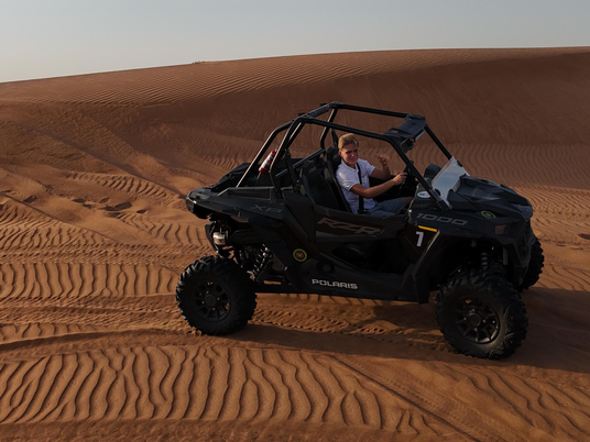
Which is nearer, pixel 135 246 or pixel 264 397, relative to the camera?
pixel 264 397

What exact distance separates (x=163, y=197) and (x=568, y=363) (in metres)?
8.32

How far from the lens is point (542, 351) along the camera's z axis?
19.9 ft

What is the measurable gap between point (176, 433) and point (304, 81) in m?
19.6

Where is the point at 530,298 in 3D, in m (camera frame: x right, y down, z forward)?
(2.51, 0.83, 7.27)

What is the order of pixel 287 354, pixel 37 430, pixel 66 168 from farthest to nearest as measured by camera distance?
1. pixel 66 168
2. pixel 287 354
3. pixel 37 430

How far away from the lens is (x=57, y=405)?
17.1 feet

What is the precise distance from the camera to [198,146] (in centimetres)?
1783

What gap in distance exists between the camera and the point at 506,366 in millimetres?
5749

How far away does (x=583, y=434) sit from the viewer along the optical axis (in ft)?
16.0

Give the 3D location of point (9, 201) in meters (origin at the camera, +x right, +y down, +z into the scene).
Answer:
(-5.03, -0.34, 11.30)

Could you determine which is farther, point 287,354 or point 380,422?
point 287,354

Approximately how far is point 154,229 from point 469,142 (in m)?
13.0

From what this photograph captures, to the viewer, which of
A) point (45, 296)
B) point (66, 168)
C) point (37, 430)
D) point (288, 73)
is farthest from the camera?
point (288, 73)

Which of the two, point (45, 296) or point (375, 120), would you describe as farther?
point (375, 120)

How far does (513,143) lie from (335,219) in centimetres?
1572

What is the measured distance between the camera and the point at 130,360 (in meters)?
5.93

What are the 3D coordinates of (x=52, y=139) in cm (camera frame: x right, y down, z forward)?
(-598, -202, 1585)

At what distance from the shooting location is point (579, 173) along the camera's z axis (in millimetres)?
17770

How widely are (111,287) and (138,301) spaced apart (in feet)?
1.85

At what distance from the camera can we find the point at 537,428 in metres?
4.92

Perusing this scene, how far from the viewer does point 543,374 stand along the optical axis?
5657 mm

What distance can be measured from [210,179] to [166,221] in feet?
13.1
